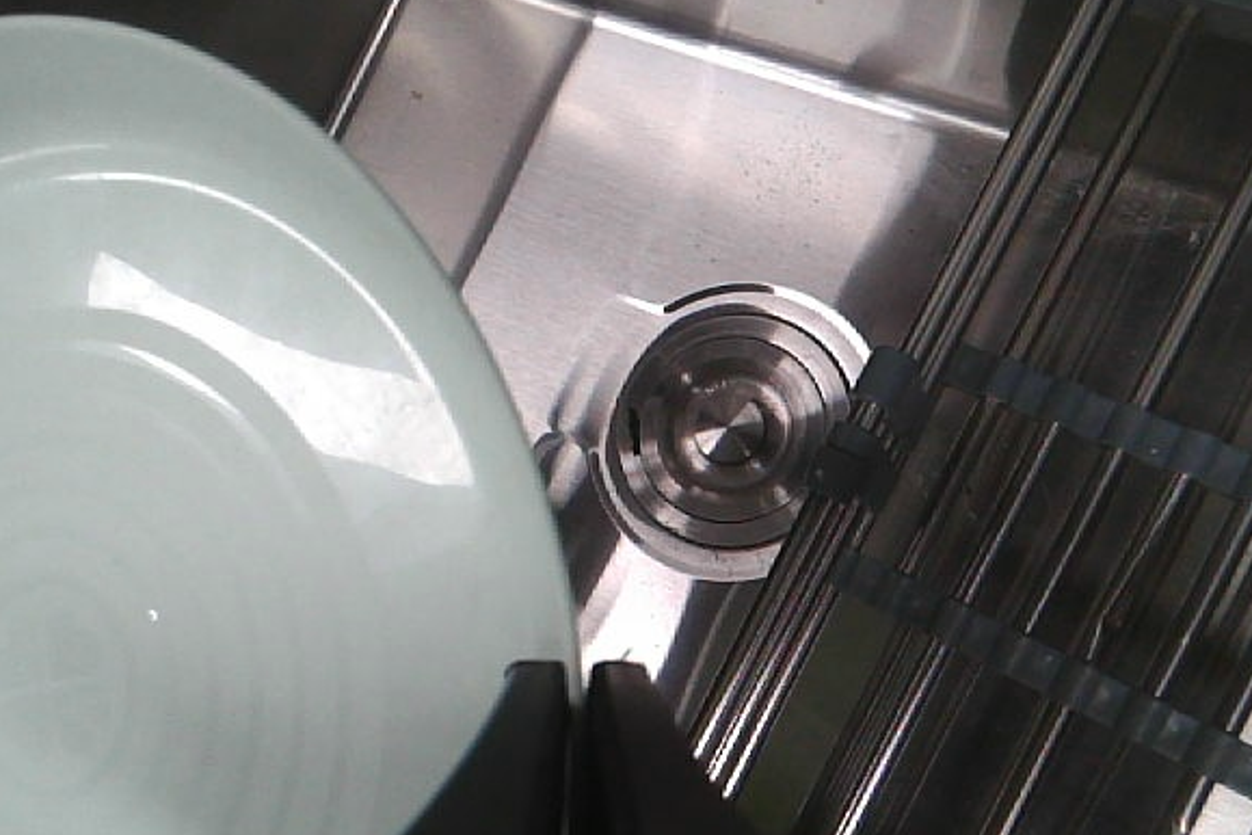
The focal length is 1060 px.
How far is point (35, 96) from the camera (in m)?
0.153
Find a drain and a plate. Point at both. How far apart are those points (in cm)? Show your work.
Drain: pixel (727, 407), depth: about 50.0 cm
Plate: pixel (223, 550), depth: about 15.4 cm
Offset across the image: about 12.8 cm
Depth offset = 50.0 - 15.4 = 34.6 cm
Distance = sqrt(offset across the image^2 + depth offset^2) = sqrt(12.8^2 + 34.6^2) = 36.9 cm
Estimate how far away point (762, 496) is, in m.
0.486
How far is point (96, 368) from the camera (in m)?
0.163
